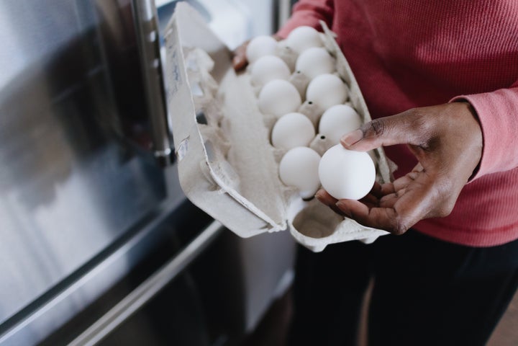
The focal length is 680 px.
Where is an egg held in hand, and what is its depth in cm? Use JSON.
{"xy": [347, 173], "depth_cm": 52.2}
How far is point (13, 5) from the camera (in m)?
0.542
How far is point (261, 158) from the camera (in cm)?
63.1
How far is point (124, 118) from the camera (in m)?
0.691
